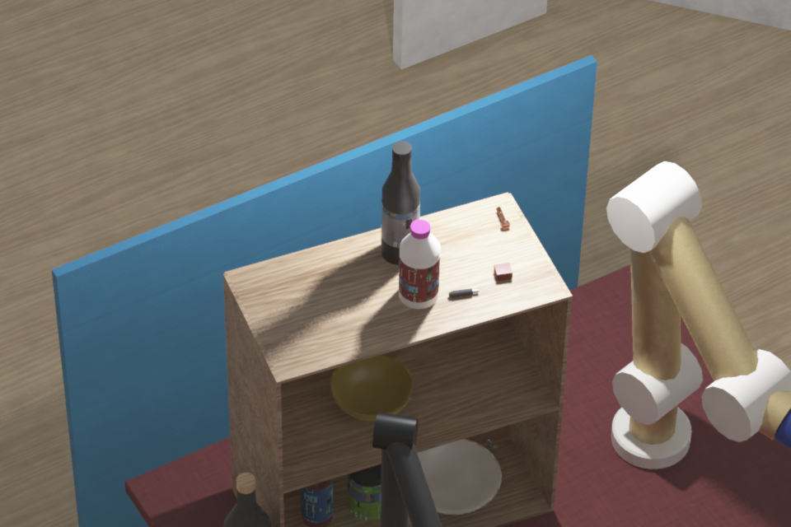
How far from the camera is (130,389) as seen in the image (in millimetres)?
5153

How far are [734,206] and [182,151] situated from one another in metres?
1.25

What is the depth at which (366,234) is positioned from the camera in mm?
4656

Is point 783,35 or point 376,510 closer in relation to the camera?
point 376,510

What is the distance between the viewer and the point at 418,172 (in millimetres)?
5176

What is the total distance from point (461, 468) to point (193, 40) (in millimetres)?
2107

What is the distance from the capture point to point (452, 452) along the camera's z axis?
501.7 cm

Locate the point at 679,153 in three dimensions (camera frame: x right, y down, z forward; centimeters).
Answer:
(64.2, -24.9, 659.8)

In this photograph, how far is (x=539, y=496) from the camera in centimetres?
497.6

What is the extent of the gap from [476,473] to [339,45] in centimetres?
204.5

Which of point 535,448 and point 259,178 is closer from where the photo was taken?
point 535,448

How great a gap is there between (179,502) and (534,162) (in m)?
0.94

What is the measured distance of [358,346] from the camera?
4.49 metres

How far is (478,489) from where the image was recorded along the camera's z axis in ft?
16.34

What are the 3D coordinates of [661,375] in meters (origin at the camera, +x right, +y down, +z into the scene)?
(0.446, 0.189, 4.897)

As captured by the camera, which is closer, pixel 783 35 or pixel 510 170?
pixel 510 170

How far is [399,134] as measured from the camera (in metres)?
5.10
